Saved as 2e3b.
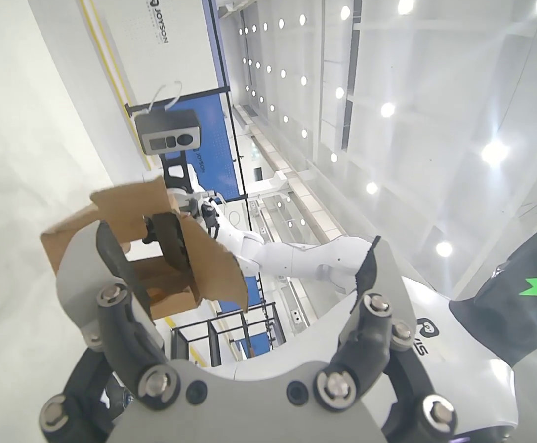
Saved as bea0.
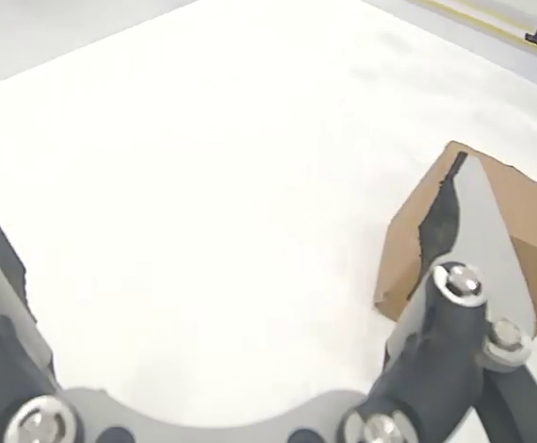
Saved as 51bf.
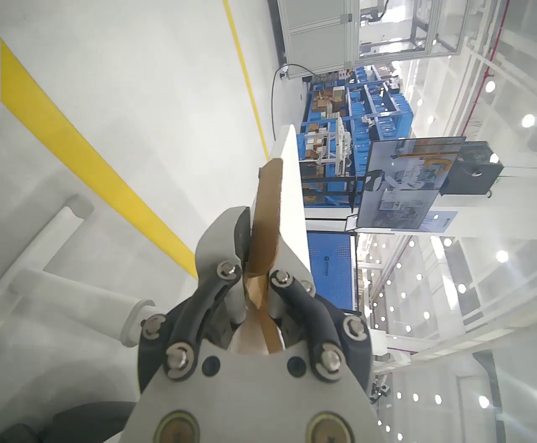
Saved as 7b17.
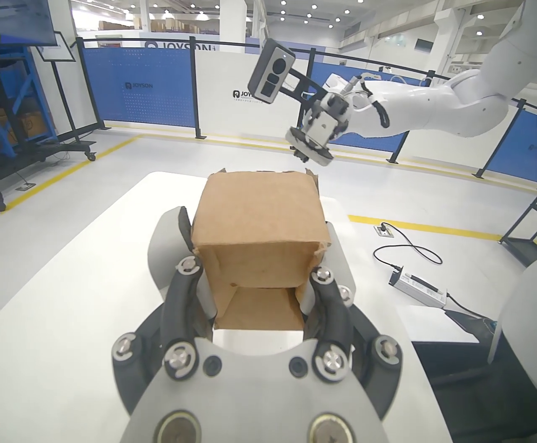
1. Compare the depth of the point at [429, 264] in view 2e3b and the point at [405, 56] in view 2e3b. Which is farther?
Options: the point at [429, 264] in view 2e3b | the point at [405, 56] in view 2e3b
the point at [429, 264] in view 2e3b
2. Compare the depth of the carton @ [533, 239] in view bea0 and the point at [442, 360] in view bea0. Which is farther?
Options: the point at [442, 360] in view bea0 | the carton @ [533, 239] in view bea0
the carton @ [533, 239] in view bea0
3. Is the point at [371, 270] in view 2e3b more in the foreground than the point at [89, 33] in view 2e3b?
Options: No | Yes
Yes
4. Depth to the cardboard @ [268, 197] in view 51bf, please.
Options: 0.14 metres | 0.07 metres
0.14 metres
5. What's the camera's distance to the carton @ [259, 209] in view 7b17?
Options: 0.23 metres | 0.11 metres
0.11 metres
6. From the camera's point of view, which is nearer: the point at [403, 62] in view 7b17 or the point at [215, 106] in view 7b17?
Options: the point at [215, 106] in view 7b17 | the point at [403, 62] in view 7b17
the point at [215, 106] in view 7b17
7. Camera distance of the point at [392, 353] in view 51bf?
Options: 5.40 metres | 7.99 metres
5.40 metres
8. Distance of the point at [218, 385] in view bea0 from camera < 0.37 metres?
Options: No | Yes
Yes
